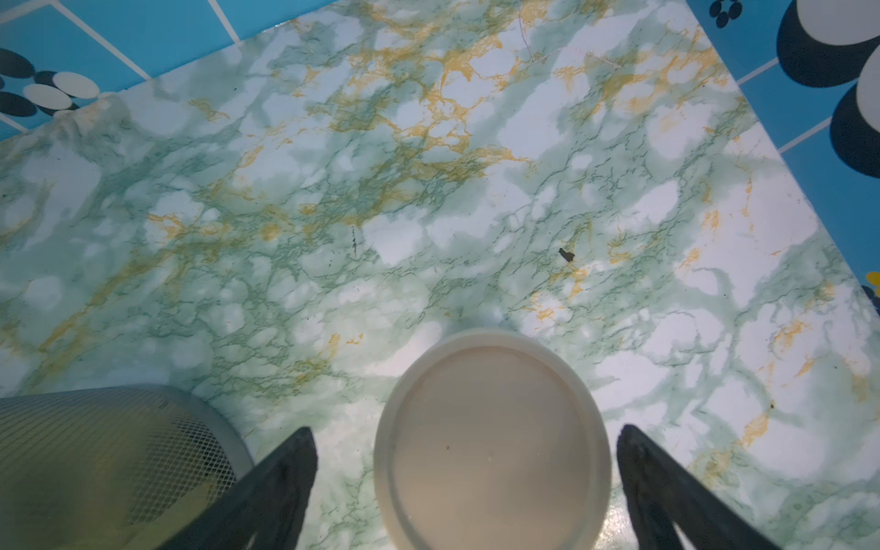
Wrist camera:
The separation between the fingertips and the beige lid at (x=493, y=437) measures 0.7 inches.
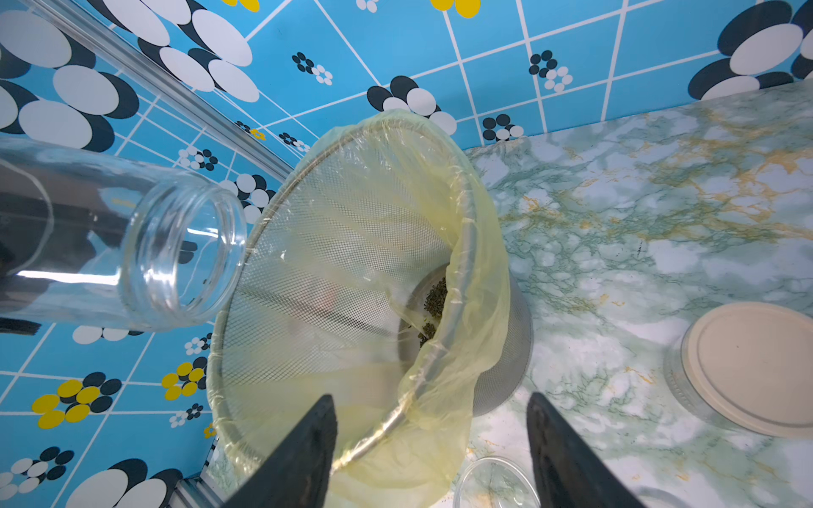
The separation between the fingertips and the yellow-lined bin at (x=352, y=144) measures 9.9 inches.
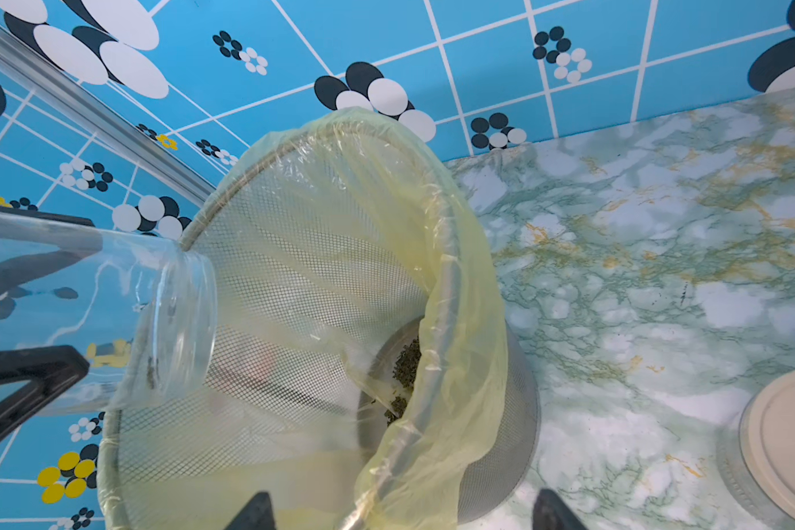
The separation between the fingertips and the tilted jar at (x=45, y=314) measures 6.5 inches.
